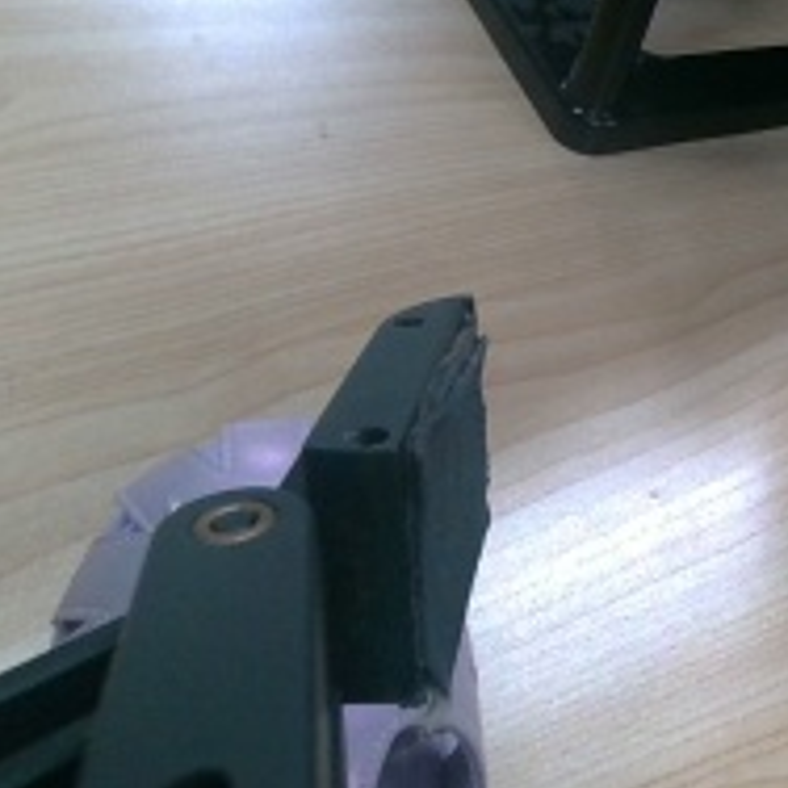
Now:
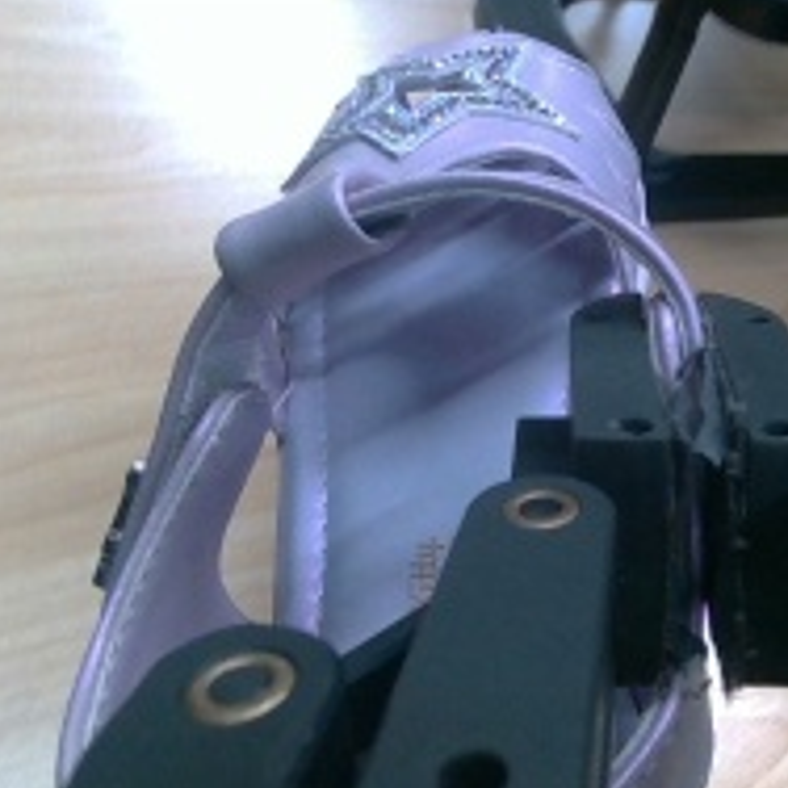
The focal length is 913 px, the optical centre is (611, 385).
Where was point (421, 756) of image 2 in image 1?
on the gripper
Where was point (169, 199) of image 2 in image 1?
[44, 169]
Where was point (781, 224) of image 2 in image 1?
out of view
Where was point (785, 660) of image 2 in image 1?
on the gripper
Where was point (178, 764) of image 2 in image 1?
on the gripper
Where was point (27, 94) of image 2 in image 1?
out of view
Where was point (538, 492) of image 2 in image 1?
on the gripper
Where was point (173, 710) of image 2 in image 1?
on the gripper
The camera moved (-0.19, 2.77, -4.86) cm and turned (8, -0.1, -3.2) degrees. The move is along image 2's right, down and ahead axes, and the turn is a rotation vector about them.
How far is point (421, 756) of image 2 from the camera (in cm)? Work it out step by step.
Match in image 1: it moves with the camera, so can't triangulate
Depth: about 5.2 cm
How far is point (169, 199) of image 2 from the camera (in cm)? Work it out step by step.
Match in image 1: (44, 169)
Lens distortion: small
With the camera's turn undone = (44, 169) rotated by (-8, 0.1, 3.2) degrees = (69, 270)
Parallax in x = 69 - 169 = -100 px
Pixels from centre = 69 - 611 = -542 px
Depth = (focal length * move right - pixels from centre * move ahead) / parallax = (913 * (-0.19) - (-542) * (-4.86)) / (-100) = (-173.47 - 2634.12) / (-100) = -2807.59 / (-100) = 28.1 cm
